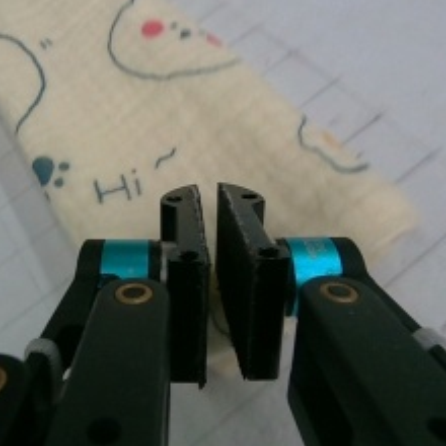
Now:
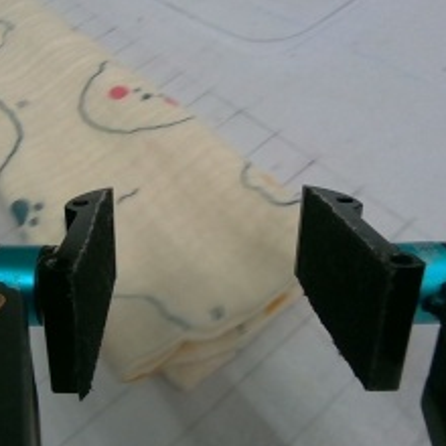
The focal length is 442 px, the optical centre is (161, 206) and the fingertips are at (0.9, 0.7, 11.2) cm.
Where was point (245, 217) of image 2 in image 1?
[301, 184]
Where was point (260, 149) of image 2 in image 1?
[315, 99]
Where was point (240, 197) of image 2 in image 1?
[295, 159]
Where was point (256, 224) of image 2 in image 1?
[314, 192]
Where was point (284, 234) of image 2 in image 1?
[348, 205]
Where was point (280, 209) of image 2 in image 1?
[344, 176]
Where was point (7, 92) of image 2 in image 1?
[27, 29]
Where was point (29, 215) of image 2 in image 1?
[53, 175]
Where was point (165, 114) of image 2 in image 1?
[206, 56]
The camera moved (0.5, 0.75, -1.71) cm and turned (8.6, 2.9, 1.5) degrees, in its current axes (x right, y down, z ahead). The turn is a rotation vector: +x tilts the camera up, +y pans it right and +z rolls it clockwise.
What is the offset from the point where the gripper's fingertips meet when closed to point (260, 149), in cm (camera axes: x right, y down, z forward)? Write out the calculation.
Same point in image 1: (315, 99)
Lens distortion: small
With the camera's turn undone = (315, 99) rotated by (-8.6, -2.9, -1.5) degrees = (285, 165)
Parallax in x = 285 - 260 = 25 px
Pixels from centre = 285 - 161 = 124 px
Depth = (focal length * move right - pixels from centre * move ahead) / parallax = (442 * 0.5 - 124 * (-1.71)) / 25 = (221 - (-212.04)) / 25 = 433.04 / 25 = 17.3 cm
Right of the camera = (x - centre x) * depth / focal length = (260 - 161) * 17.3 / 442 = 3.9 cm
Down from the camera = (y - centre y) * depth / focal length = (149 - 206) * 17.3 / 442 = -2.2 cm
From the fingertips = (right, down, depth) - fingertips = (3.9, -2.2, 17.3) - (0.9, 0.7, 11.2) = (3.0, -2.9, 6.1) cm
Between the fingers? no
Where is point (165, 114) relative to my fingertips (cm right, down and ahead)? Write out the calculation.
Same point in image 1: (206, 56)
Lens distortion: small, but the parallax is too slight for a reliable depth
Depth: about 16.5 cm
Right of the camera = (x - centre x) * depth / focal length = (165 - 161) * 16.5 / 442 = 0.1 cm
Down from the camera = (y - centre y) * depth / focal length = (114 - 206) * 16.5 / 442 = -3.4 cm
From the fingertips = (right, down, depth) - fingertips = (0.1, -3.4, 16.5) - (0.9, 0.7, 11.2) = (-0.8, -4.1, 5.3) cm
Between the fingers? no
